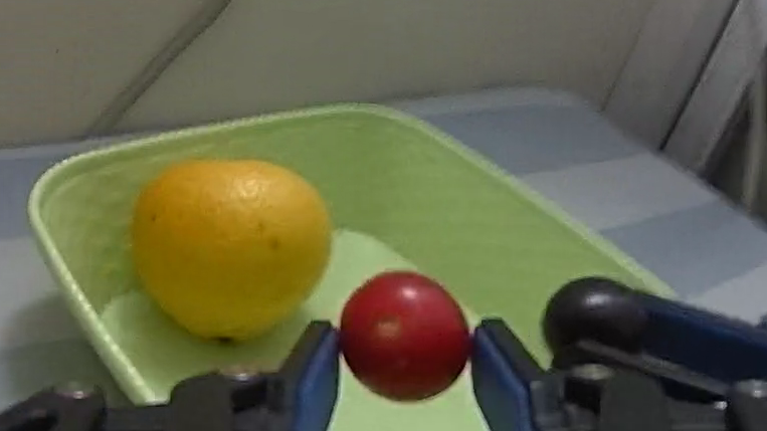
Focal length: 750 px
Suppose a gap were cut just big enough for the yellow lemon-like fruit at (230, 238) to drop through. Could the red round fruit at (403, 329) be dropped through it? -> yes
If the image were flipped only top to bottom, which side of the red round fruit at (403, 329) would the yellow lemon-like fruit at (230, 238) be on, right or left? -> left
In a depth visualization where nearer surfaces are drawn brighter, which would appear darker, the red round fruit at (403, 329) or the yellow lemon-like fruit at (230, 238)? -> the yellow lemon-like fruit
Suppose you tipped the photo onto its side so its top edge faced right. Which of the yellow lemon-like fruit at (230, 238) or the red round fruit at (403, 329) would sit nearer the right edge? -> the yellow lemon-like fruit
If this photo were rotated 90 degrees counterclockwise, would the red round fruit at (403, 329) be above or below the yellow lemon-like fruit at (230, 238)? -> above
